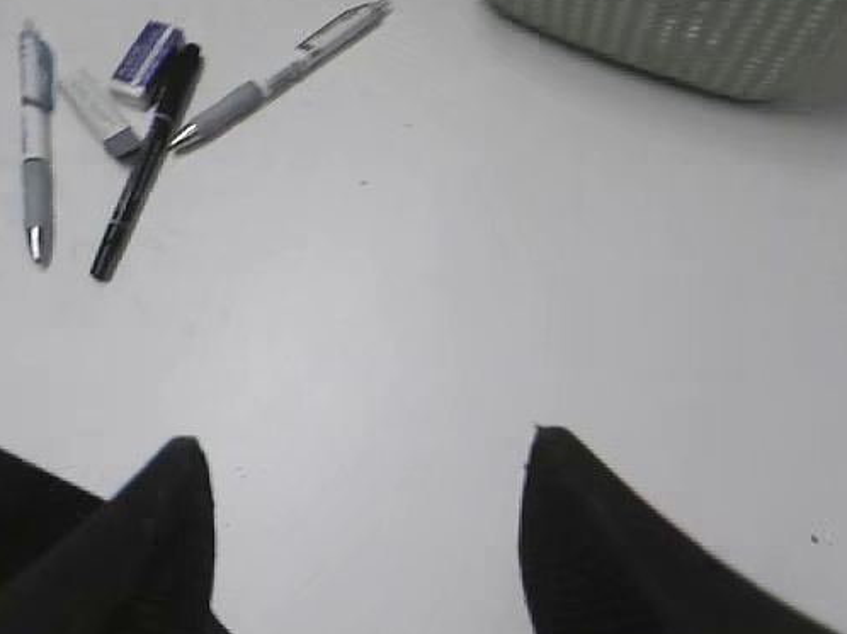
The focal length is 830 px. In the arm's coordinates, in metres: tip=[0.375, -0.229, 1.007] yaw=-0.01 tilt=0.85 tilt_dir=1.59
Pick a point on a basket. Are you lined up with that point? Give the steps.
Basket: at (682, 16)
Spot straight below the gripper: (383, 627)
Offset right in the image ≈ 0.139 m
Offset up in the image ≈ 0.252 m
Image right, in the arm's axes = (cos(yaw), sin(yaw)) = (cos(-0.01), sin(-0.01)) = (1.000, -0.010)
Image up, in the arm's axes = (-sin(yaw), cos(yaw)) = (0.010, 1.000)
Move = offset right × image right + offset up × image up = 0.139 × (1.000, -0.010) + 0.252 × (0.010, 1.000) = (0.142, 0.251) m
New position = tip + move = (0.375, -0.229) + (0.142, 0.251) = (0.517, 0.022) m
Distance to move = √(0.142² + 0.251²) = 0.288 m
Lined up (within 0.02 m)? 0.288 ≥ 0.02, so no
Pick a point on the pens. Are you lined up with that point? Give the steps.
Pens: at (142, 169)
Spot straight below the gripper: (383, 627)
Offset right in the image ≈ -0.109 m
Offset up in the image ≈ 0.204 m
Image right, in the arm's axes = (cos(yaw), sin(yaw)) = (cos(-0.01), sin(-0.01)) = (1.000, -0.010)
Image up, in the arm's axes = (-sin(yaw), cos(yaw)) = (0.010, 1.000)
Move = offset right × image right + offset up × image up = -0.109 × (1.000, -0.010) + 0.204 × (0.010, 1.000) = (-0.107, 0.205) m
New position = tip + move = (0.375, -0.229) + (-0.107, 0.205) = (0.268, -0.024) m
Distance to move = √((-0.107)² + 0.205²) = 0.231 m
Lined up (within 0.02 m)? 0.231 ≥ 0.02, so no
